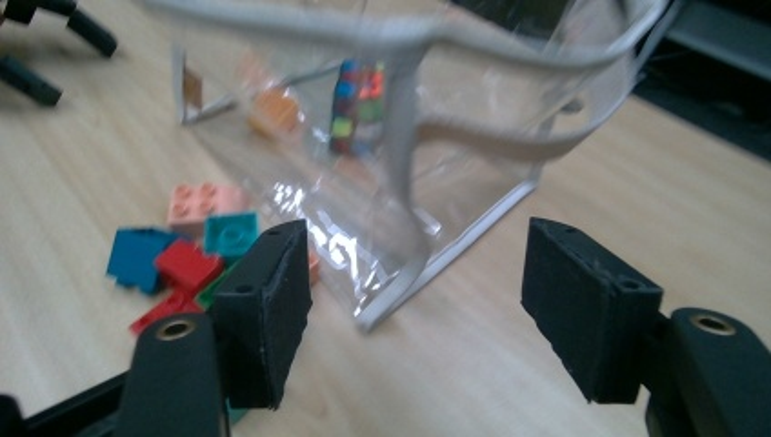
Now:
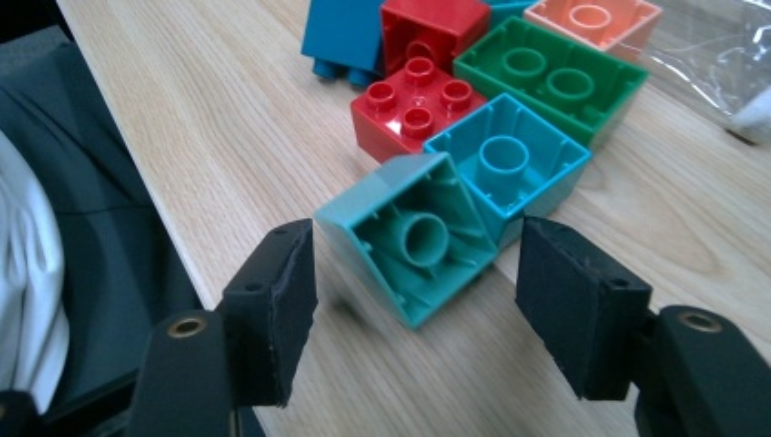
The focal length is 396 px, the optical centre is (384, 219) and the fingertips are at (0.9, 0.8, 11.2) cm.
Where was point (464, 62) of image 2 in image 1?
[202, 297]
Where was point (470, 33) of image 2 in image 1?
[204, 280]
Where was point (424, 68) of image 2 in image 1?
[178, 298]
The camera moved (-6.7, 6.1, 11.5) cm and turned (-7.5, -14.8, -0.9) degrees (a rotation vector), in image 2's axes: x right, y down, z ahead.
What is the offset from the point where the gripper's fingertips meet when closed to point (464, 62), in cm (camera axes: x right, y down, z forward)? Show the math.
Same point in image 1: (202, 297)
Lens distortion: small
Corrected for the turn = (202, 297) rotated by (7.5, 14.8, 0.9) degrees = (316, 238)
Disparity in y = 238 - 62 = 176 px
Pixels from centre = 238 - 219 = 19 px
Depth = (focal length × move down - pixels from centre × move ahead) / disparity = (396 × 6.1 - 19 × 11.5) / 176 = (2415.6 - 218.5) / 176 = 2197.1 / 176 = 12.5 cm
Right of the camera = (x - centre x) × depth / focal length = (464 - 384) × 12.5 / 396 = 2.5 cm
Down from the camera = (y - centre y) × depth / focal length = (62 - 219) × 12.5 / 396 = -5.0 cm
Offset = (right, down, depth) - fingertips = (2.5, -5.0, 12.5) - (0.9, 0.8, 11.2) = (1.6, -5.8, 1.3) cm
Between the fingers? no
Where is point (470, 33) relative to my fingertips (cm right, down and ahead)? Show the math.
Same point in image 1: (204, 280)
Lens distortion: small
Corrected for the turn = (204, 280) rotated by (7.5, 14.8, 0.9) degrees = (318, 223)
Disparity in y = 223 - 33 = 190 px
Pixels from centre = 223 - 219 = 4 px
Depth = (focal length × move down - pixels from centre × move ahead) / disparity = (396 × 6.1 - 4 × 11.5) / 190 = (2415.6 - 46) / 190 = 2369.6 / 190 = 12.5 cm
Right of the camera = (x - centre x) × depth / focal length = (470 - 384) × 12.5 / 396 = 2.7 cm
Down from the camera = (y - centre y) × depth / focal length = (33 - 219) × 12.5 / 396 = -5.9 cm
Offset = (right, down, depth) - fingertips = (2.7, -5.9, 12.5) - (0.9, 0.8, 11.2) = (1.8, -6.7, 1.3) cm
Between the fingers? no
